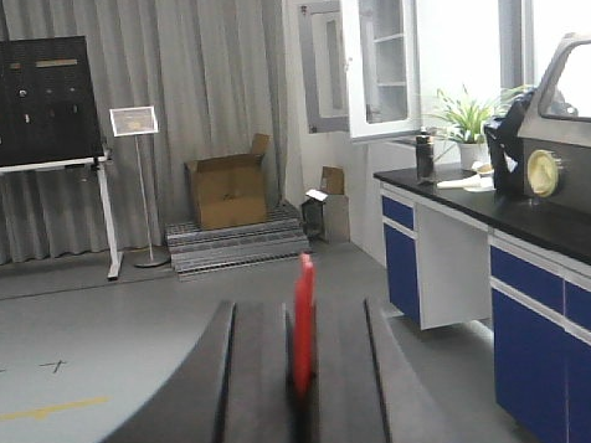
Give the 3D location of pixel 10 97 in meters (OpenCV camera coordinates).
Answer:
(-1.737, -0.759, 3.726)

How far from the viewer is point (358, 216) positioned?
4.272 metres

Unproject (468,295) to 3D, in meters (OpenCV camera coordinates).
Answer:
(0.753, 0.324, 2.688)

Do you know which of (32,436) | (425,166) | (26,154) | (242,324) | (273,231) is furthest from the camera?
(273,231)

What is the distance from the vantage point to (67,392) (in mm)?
2588

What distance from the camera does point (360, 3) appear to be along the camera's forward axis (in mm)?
2816

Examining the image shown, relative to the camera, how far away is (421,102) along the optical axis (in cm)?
295.3

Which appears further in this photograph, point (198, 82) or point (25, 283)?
point (198, 82)

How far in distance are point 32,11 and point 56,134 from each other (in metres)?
1.073

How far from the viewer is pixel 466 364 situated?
8.217ft

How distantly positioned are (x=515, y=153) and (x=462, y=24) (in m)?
1.076

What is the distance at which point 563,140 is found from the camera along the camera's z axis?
1.804 m

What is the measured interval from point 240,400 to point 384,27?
9.775ft

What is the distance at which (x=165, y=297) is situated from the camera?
363.4 centimetres

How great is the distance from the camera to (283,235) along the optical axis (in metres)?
4.291

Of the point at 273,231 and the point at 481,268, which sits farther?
the point at 273,231

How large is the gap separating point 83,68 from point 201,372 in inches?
159.07

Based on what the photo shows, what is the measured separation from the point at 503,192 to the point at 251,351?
2253mm

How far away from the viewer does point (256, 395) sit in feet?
0.284

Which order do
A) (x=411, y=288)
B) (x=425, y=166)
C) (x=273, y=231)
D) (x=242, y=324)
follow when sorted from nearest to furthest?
(x=242, y=324)
(x=425, y=166)
(x=411, y=288)
(x=273, y=231)

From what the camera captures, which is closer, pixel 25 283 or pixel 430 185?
pixel 430 185

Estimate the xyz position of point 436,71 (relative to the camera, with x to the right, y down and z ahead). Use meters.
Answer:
(0.686, -0.731, 2.943)
